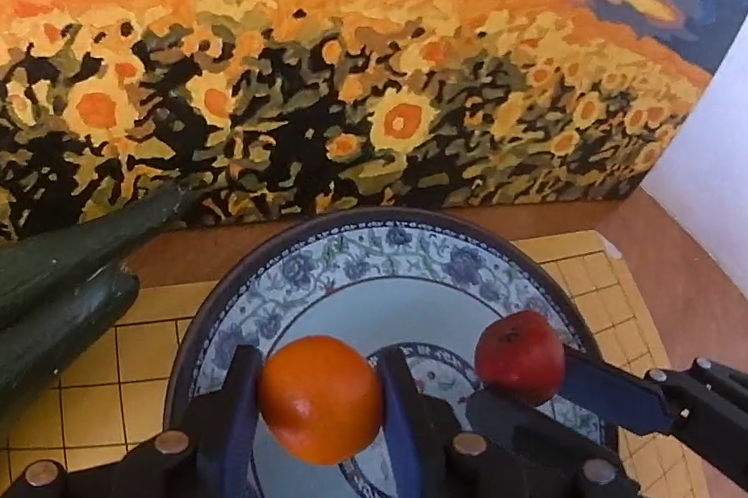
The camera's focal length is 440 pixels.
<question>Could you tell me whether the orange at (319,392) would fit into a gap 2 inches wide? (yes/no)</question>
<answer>Yes.</answer>
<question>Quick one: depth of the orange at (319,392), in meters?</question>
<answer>About 0.099 meters.</answer>
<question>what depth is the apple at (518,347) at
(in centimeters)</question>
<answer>About 12.0 centimeters.</answer>
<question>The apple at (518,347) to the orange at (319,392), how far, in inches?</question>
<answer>About 2.5 inches.</answer>
